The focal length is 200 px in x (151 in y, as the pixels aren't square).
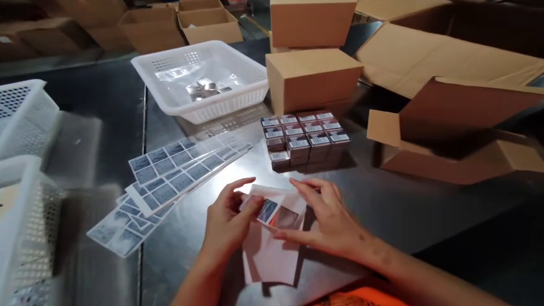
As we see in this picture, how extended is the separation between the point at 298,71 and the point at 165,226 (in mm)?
463

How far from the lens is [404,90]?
0.446 metres

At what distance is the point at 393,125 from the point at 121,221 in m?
0.591

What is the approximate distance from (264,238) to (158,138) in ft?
1.416

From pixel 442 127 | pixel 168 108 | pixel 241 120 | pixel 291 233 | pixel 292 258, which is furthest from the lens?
pixel 241 120

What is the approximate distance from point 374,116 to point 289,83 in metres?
0.208

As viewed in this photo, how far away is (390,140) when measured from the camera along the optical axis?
0.369 m

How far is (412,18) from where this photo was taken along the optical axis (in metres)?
0.582

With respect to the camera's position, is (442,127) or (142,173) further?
(142,173)

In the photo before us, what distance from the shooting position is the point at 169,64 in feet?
2.178

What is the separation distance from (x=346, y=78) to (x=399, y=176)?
0.308 m

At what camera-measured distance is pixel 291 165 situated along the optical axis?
0.454m

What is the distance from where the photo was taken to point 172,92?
23.78 inches

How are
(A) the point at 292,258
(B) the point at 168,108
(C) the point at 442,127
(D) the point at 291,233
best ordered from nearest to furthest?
1. (D) the point at 291,233
2. (A) the point at 292,258
3. (C) the point at 442,127
4. (B) the point at 168,108

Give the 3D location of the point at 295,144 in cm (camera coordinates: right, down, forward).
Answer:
(4.6, -2.4, 38.3)

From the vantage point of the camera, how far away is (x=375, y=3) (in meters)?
0.590

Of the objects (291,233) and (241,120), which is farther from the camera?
(241,120)

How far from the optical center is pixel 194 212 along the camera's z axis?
0.426 m

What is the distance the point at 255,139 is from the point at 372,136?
286mm

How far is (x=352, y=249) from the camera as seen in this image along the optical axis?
0.927 feet

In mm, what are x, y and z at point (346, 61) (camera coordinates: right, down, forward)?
(153, -246, 367)

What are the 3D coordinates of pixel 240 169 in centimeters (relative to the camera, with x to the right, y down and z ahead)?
(-23.2, 15.2, 153.6)

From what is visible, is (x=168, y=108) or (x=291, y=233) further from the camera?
(x=168, y=108)
